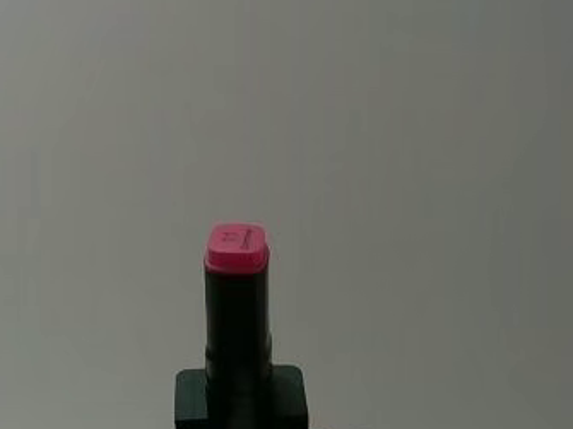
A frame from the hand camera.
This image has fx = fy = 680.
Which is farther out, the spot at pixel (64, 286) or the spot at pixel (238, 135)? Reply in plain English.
The spot at pixel (64, 286) sits farther back.
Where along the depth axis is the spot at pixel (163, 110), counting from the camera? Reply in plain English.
It's about 13.9 in away.
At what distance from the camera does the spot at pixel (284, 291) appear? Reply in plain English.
13.8 in.
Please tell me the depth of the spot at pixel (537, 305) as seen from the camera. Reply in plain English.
Roughly 11.6 in.
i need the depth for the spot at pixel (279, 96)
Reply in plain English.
The depth is 12.7 in.
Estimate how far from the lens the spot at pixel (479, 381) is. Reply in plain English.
12.4 in from the camera.
